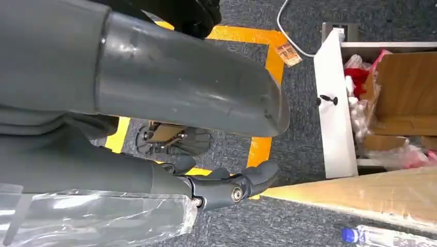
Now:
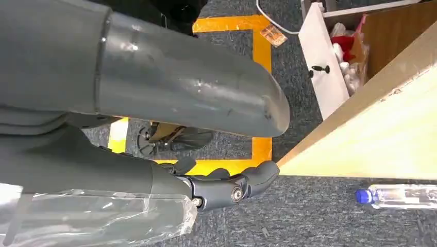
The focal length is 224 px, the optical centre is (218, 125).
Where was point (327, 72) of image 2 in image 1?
[334, 104]
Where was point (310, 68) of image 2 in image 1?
[318, 96]
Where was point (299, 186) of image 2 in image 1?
[286, 212]
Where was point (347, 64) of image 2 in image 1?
[355, 100]
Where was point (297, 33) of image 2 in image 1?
[313, 56]
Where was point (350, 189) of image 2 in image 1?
[338, 225]
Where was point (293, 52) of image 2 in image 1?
[306, 75]
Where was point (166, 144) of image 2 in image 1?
[162, 148]
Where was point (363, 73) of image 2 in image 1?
[371, 112]
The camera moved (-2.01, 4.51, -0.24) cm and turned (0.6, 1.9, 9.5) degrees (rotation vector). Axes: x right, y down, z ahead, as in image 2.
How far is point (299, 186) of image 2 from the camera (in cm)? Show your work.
In image 1: (286, 212)
Lens distortion: small
Without the rotation = (286, 212) rotated by (-0.6, -1.9, -9.5) degrees = (292, 202)
Shift in y = 202 - 186 = 16 px
Pixels from centre = 202 - 125 = 77 px
Depth = (focal length · move down - pixels from centre · move ahead) / shift = (224 · 4.51 - 77 · (-0.24)) / 16 = (1010.24 - (-18.48)) / 16 = 1028.72 / 16 = 64.3 cm
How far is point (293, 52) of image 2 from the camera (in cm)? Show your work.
In image 1: (306, 75)
Lens distortion: small
Without the rotation = (306, 75) rotated by (-0.6, -1.9, -9.5) degrees = (288, 65)
Shift in y = 65 - 52 = 13 px
Pixels from centre = 65 - 125 = -60 px
Depth = (focal length · move down - pixels from centre · move ahead) / shift = (224 · 4.51 - (-60) · (-0.24)) / 13 = (1010.24 - 14.4) / 13 = 995.84 / 13 = 76.6 cm
